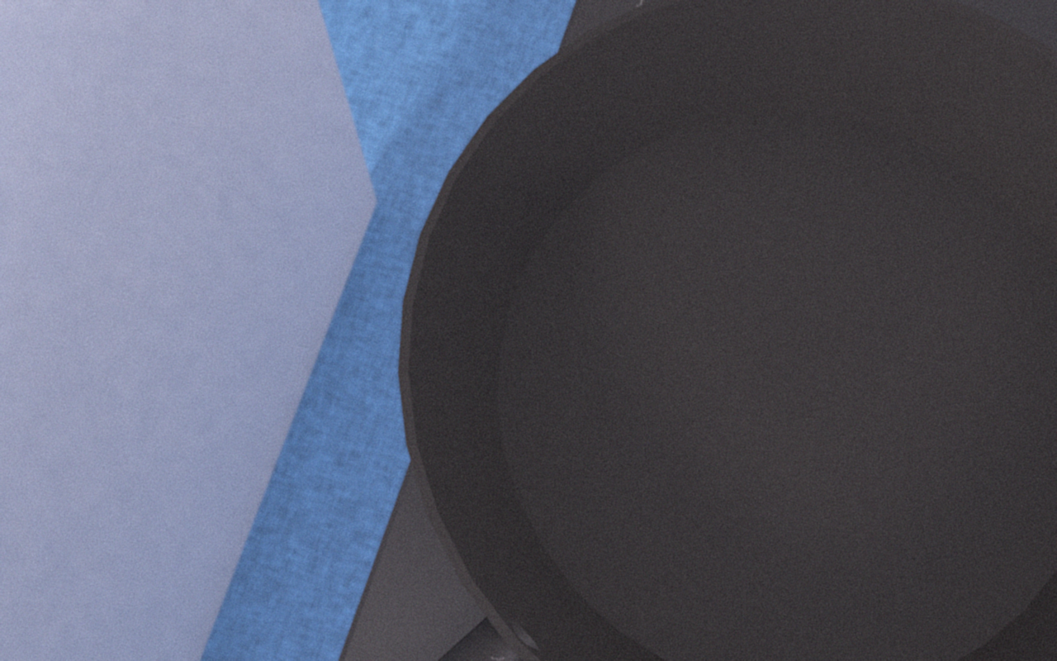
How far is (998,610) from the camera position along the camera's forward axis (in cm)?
43.3

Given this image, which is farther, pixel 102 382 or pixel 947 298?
pixel 102 382

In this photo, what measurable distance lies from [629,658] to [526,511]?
0.054m

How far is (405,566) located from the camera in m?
0.442

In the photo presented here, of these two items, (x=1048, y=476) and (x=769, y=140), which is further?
(x=769, y=140)

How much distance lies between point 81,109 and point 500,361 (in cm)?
30.7

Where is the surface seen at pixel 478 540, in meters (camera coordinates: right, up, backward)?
(-0.014, -0.059, -0.410)

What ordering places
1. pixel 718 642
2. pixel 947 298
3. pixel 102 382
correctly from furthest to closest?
pixel 102 382
pixel 947 298
pixel 718 642

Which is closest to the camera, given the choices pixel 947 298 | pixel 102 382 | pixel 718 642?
pixel 718 642

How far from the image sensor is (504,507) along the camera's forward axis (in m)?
0.433

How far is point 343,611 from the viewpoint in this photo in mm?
1203

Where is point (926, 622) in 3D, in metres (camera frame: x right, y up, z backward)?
(0.117, -0.086, -0.432)

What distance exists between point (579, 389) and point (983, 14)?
16.7 cm

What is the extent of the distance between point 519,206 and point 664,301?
0.055 m

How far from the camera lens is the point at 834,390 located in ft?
1.482

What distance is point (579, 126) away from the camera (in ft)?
1.497

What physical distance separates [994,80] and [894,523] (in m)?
0.139

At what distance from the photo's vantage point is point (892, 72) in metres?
0.462

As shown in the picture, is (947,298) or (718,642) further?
(947,298)

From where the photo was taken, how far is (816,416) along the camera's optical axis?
44.9 centimetres

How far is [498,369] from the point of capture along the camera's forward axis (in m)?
0.454

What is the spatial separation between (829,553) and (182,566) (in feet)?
2.342

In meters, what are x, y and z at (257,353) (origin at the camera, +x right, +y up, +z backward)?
(-0.200, -0.017, -1.076)
